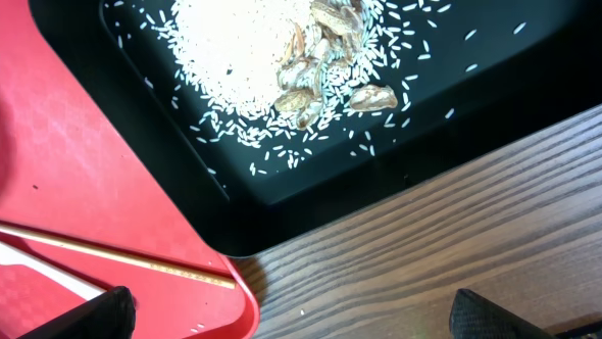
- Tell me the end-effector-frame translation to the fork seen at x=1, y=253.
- Left: 25.4 centimetres; down: 10.4 centimetres; forward: 16.1 centimetres
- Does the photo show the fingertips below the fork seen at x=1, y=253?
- Yes
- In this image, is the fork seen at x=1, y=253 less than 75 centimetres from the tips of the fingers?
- Yes
